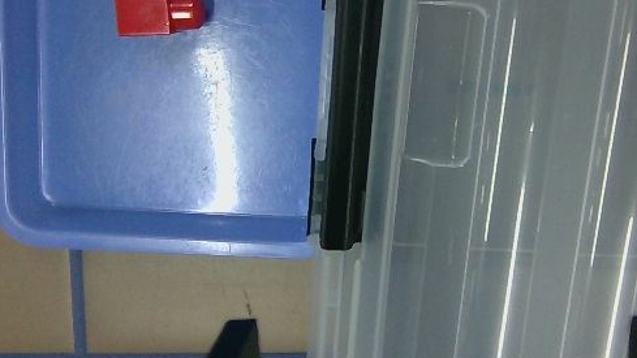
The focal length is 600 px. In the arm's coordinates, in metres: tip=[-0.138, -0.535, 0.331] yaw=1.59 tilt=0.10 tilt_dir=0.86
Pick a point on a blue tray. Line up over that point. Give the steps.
Blue tray: at (153, 143)
Spot straight below the gripper: (401, 163)
Error right in the picture ≈ -0.183 m
Error up in the picture ≈ -0.024 m (measured in the arm's xy plane; from this camera angle, the point appears above the landing spot)
Picture right, in the arm's axes = (cos(yaw), sin(yaw)) = (cos(1.59), sin(1.59)) = (-0.019, 1.000)
Picture up, in the arm's axes = (-sin(yaw), cos(yaw)) = (-1.000, -0.019)
Move = error right · picture right + error up · picture up = -0.183 · (-0.019, 1.000) + (-0.024) · (-1.000, -0.019) = (0.027, -0.183) m
Goal = tip + move = (-0.138, -0.535) + (0.027, -0.183) = (-0.111, -0.718) m
Length of the move = √(0.027² + (-0.183)²) = 0.185 m
Lined up already (within 0.02 m)? 0.185 ≥ 0.02, so no
